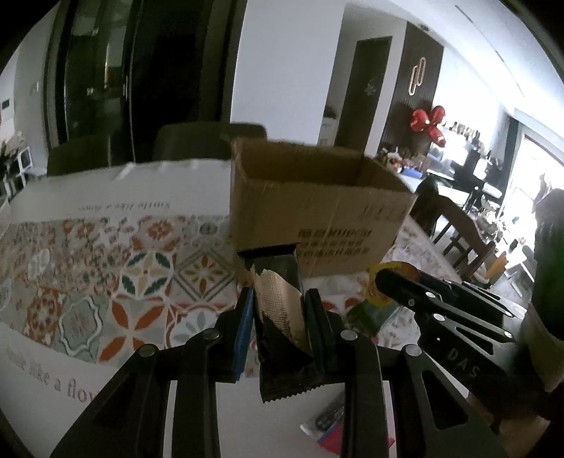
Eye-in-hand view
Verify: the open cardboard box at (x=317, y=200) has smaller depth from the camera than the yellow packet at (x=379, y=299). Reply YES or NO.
NO
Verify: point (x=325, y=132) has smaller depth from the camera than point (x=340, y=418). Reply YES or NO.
NO
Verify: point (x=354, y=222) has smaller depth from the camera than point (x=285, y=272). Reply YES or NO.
NO
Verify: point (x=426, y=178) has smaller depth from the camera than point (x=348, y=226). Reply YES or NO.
NO
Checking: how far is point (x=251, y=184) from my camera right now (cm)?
roughly 18.7 cm
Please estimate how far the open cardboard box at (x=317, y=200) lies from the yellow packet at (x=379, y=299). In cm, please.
roughly 11.4 cm
